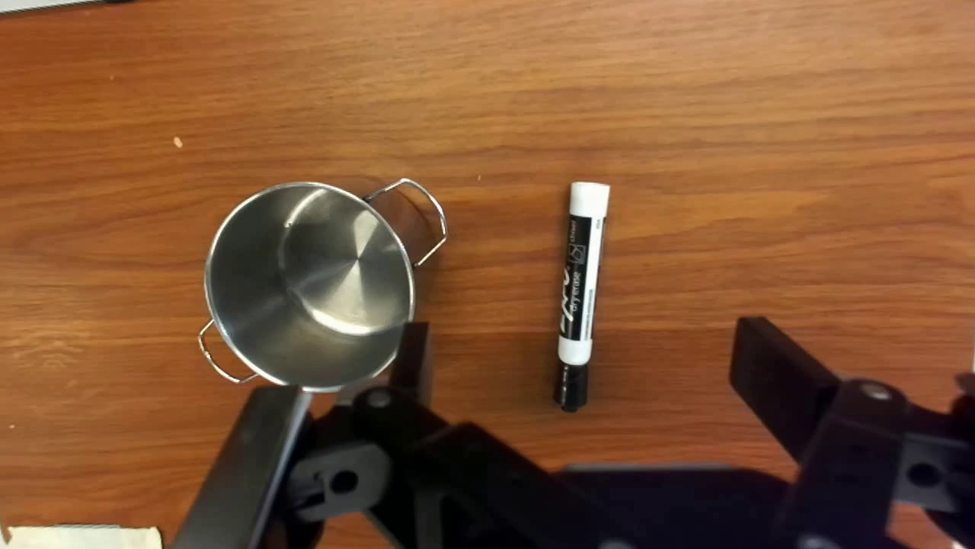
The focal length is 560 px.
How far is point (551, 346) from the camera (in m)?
0.312
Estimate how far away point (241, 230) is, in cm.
26.0
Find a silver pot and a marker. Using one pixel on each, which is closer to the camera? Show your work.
Silver pot: at (309, 284), depth ≈ 31.9 cm
Marker: at (590, 193), depth ≈ 27.4 cm
Depths: 27.4 < 31.9
Closer to the camera: marker
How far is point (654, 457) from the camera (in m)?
0.320
